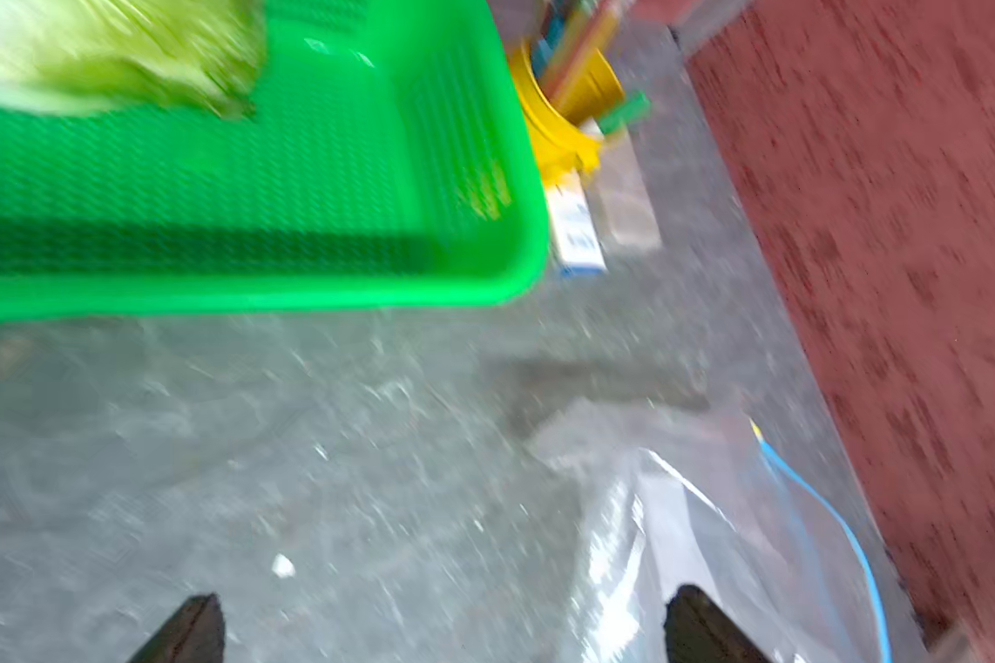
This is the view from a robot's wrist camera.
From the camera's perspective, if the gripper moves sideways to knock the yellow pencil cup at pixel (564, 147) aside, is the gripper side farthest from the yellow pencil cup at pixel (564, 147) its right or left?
Left.
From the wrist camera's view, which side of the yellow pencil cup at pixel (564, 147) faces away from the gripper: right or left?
Right.
